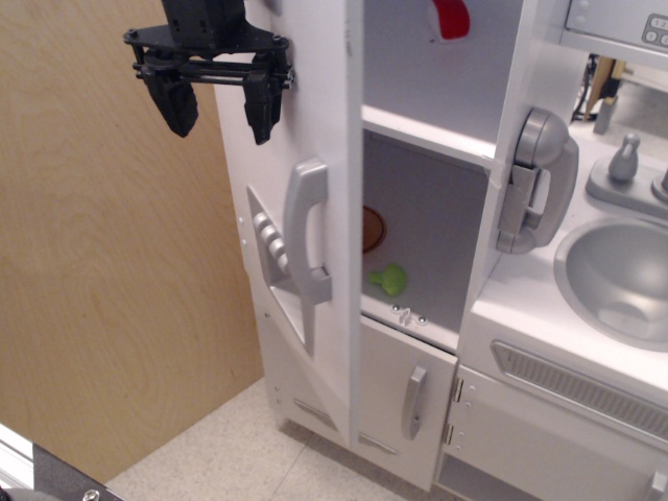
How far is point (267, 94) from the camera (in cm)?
37.1
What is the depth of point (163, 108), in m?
0.399
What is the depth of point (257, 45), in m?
0.359
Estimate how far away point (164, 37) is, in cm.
37.3
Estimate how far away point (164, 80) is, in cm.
38.2
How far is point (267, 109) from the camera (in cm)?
37.8
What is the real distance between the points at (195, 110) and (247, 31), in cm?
7.9
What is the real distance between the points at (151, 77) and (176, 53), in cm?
2.5
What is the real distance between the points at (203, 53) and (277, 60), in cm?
4.2
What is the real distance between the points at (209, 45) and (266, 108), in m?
0.048
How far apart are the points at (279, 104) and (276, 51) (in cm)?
5.2
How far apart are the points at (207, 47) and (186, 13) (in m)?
0.022
